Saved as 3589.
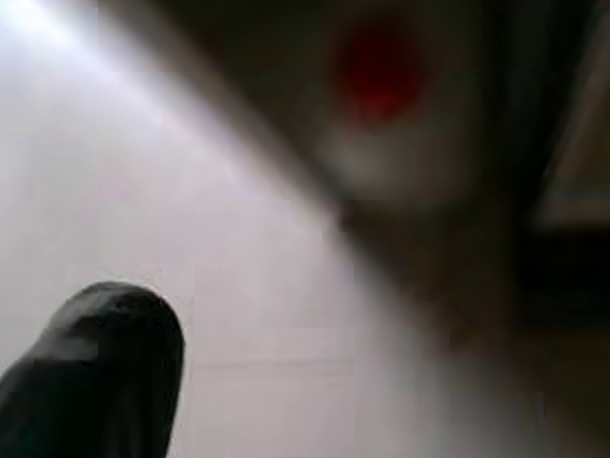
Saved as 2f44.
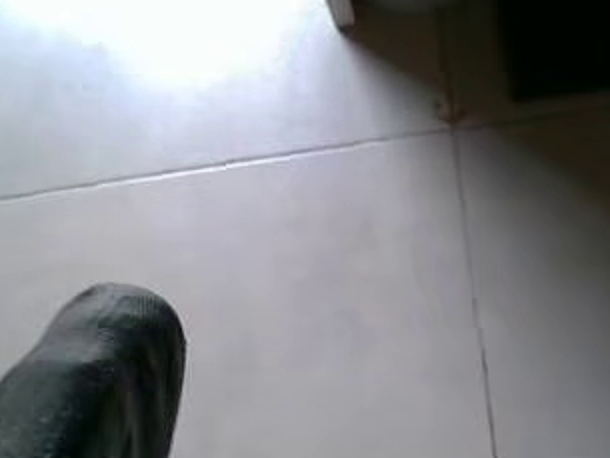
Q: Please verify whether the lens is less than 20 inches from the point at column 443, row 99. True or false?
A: False
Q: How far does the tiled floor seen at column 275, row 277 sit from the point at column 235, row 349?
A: About 2.6 inches
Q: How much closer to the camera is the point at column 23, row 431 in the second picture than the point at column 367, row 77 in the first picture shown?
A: 11.3 inches
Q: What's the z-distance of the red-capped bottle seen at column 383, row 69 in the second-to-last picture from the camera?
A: About 13.8 inches
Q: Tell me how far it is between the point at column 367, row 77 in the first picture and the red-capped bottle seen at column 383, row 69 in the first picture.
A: About 0.3 inches
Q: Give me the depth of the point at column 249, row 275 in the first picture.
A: About 24.0 inches
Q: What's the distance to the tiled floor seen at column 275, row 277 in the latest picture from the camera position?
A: About 26.2 inches
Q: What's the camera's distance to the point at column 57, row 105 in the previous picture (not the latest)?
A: About 27.1 inches
